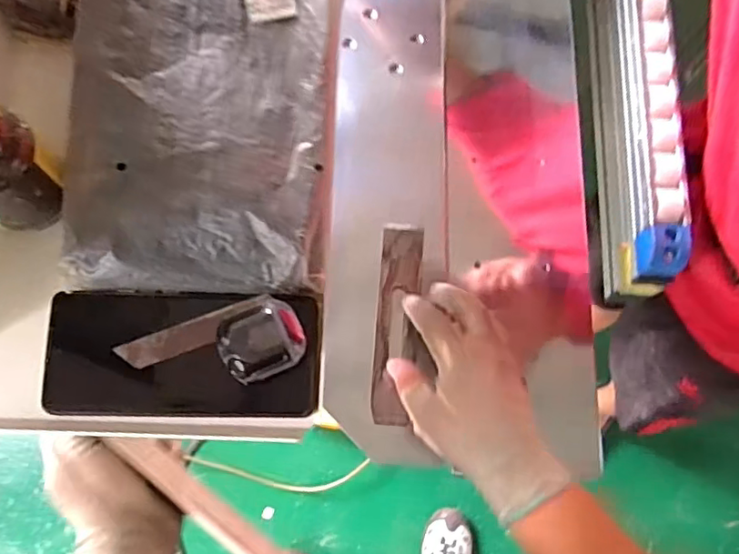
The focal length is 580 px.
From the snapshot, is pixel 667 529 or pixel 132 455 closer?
pixel 132 455

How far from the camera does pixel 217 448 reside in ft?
4.63

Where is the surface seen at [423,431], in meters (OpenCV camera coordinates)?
(0.041, 0.118, 0.426)

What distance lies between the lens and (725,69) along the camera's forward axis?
0.54 m

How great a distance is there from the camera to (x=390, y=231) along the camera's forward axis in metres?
0.54

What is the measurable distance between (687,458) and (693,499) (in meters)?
0.13

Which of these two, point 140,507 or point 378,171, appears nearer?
point 140,507

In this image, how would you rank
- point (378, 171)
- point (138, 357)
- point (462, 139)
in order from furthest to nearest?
1. point (378, 171)
2. point (462, 139)
3. point (138, 357)

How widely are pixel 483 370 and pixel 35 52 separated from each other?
1.303 ft

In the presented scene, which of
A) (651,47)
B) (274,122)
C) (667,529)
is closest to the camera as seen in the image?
(274,122)

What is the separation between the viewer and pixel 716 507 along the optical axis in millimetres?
1469

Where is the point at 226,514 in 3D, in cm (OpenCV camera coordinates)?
(-10.1, 16.8, 39.0)

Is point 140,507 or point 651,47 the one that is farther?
point 651,47

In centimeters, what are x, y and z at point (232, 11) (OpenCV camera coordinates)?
(-9.2, -17.5, 41.9)

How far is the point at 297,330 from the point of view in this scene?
0.35 meters

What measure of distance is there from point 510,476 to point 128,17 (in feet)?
1.31

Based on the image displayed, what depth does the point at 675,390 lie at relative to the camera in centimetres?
87.0

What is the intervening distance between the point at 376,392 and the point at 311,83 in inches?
9.75

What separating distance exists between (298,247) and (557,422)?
2.106 feet

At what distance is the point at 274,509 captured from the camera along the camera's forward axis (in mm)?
1381

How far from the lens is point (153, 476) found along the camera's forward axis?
39.4cm

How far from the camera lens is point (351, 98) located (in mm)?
1070

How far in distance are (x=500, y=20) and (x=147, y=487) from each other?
0.59 metres
